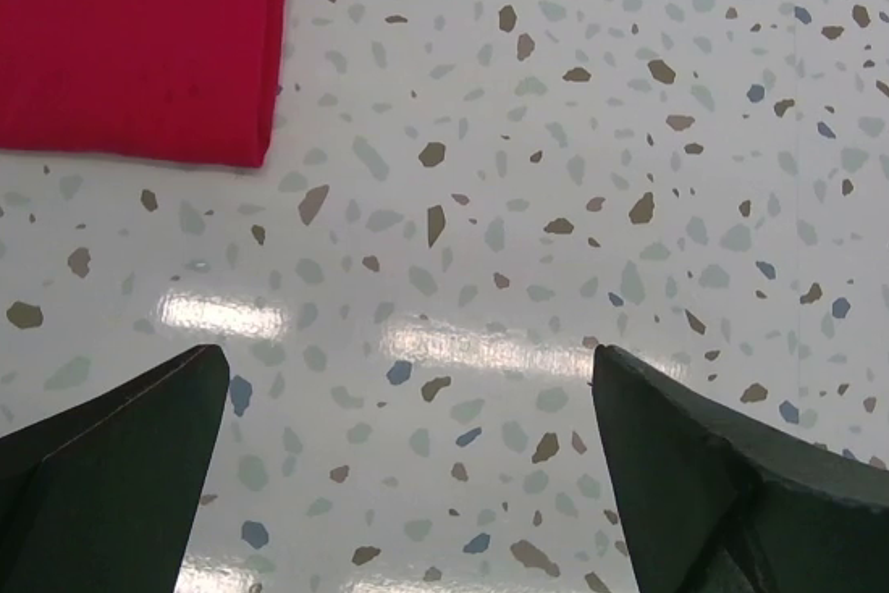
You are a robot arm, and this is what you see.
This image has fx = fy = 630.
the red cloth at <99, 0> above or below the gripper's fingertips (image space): Above.
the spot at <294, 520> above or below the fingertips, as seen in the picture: Below.
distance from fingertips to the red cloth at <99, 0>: 0.33 m.
